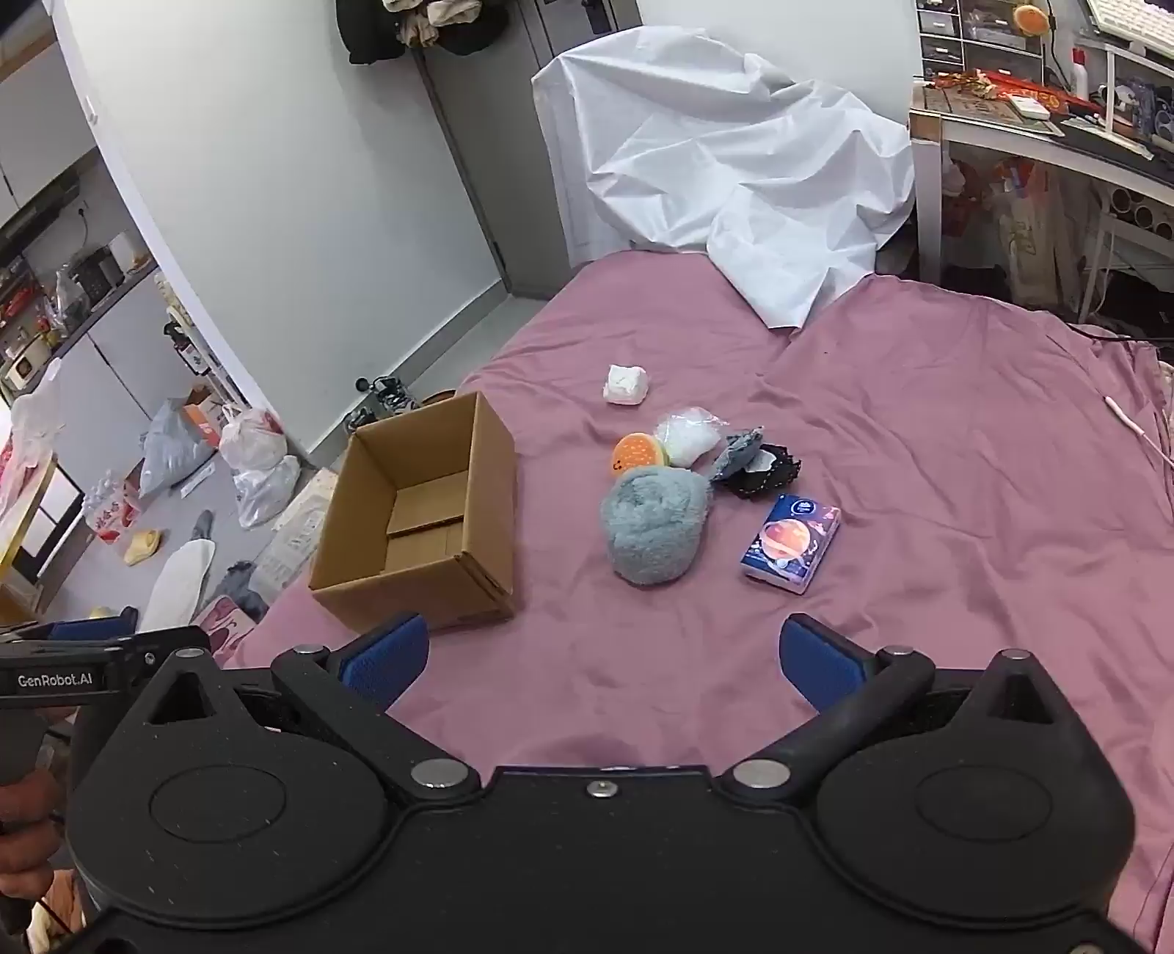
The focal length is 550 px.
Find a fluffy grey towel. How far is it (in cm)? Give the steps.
Pixel: (654, 511)
Endpoints: (638, 585), (663, 466)
Apparent size = sqrt((663 - 638)^2 + (585 - 466)^2) = 122 px
Physical size ≈ 9.2 cm
Depth = focal length * physical size / apparent size = 550 * 9.2 / 122 = 41.5 cm
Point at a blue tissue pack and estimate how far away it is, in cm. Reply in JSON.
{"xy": [792, 541], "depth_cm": 38.2}
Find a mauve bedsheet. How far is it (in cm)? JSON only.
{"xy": [1004, 514], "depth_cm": 35.8}
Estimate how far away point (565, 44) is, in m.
1.016
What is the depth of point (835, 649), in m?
0.100
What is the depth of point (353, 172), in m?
1.250
